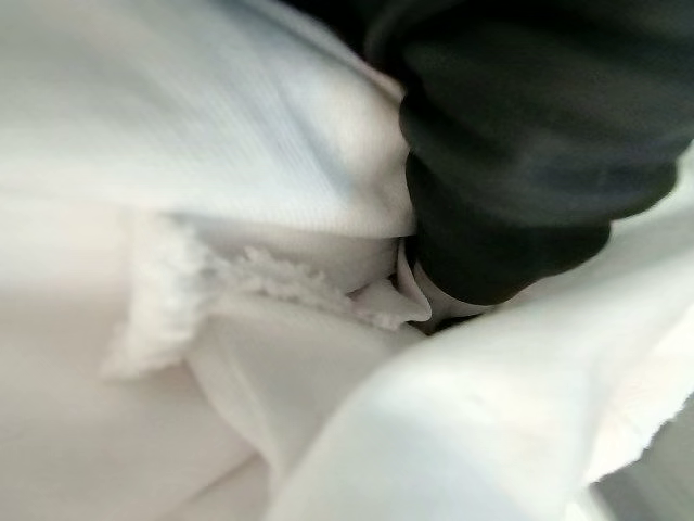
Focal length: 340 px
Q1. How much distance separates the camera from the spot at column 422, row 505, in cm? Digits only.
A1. 8

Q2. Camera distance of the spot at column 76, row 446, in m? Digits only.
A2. 0.07

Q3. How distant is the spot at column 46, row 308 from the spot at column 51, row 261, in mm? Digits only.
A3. 10

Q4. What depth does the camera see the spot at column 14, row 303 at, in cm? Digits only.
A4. 6

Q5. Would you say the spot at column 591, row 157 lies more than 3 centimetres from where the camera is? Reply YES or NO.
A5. YES

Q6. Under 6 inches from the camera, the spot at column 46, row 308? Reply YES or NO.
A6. YES

